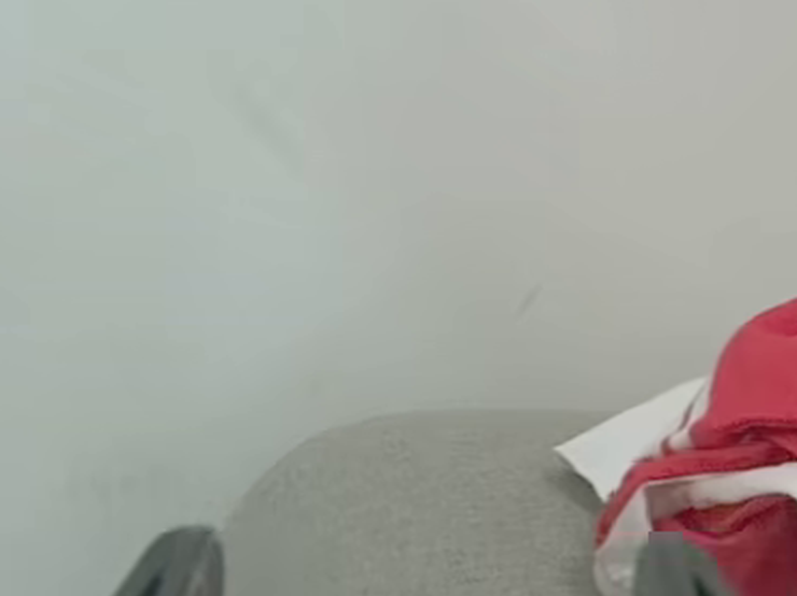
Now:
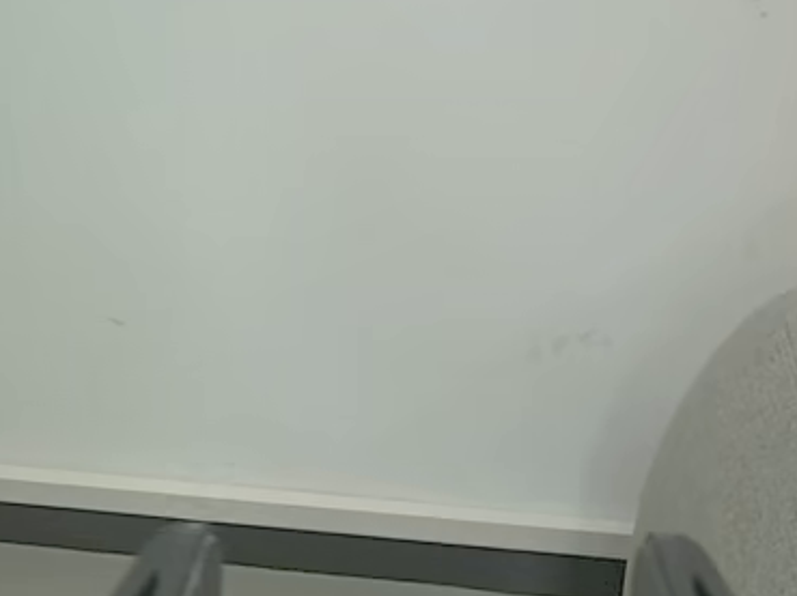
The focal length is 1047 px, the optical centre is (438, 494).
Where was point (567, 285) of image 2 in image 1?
[127, 421]
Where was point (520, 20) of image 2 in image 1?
[44, 161]
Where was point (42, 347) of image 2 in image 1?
out of view
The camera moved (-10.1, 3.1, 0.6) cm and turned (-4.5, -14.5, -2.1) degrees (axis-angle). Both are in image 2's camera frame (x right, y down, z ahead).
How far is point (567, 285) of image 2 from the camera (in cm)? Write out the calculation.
Match in image 1: (127, 421)
Lens distortion: small
Corrected for the turn = (127, 421) rotated by (4.5, 14.5, 2.1) degrees = (403, 336)
Parallax in x = 403 - 567 = -164 px
Pixels from centre = 403 - 438 = -35 px
Depth = (focal length · move right - pixels from centre · move ahead) / parallax = (1047 · (-10.1) - (-35) · 0.6) / (-164) = (-10574.7 - (-21)) / (-164) = -10553.7 / (-164) = 64.4 cm
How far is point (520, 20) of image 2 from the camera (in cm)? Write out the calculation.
Match in image 1: (44, 161)
Lens distortion: small
Corrected for the turn = (44, 161) rotated by (4.5, 14.5, 2.1) degrees = (332, 81)
Parallax in x = 332 - 520 = -188 px
Pixels from centre = 332 - 438 = -106 px
Depth = (focal length · move right - pixels from centre · move ahead) / parallax = (1047 · (-10.1) - (-106) · 0.6) / (-188) = (-10574.7 - (-63.6)) / (-188) = -10511.1 / (-188) = 55.9 cm
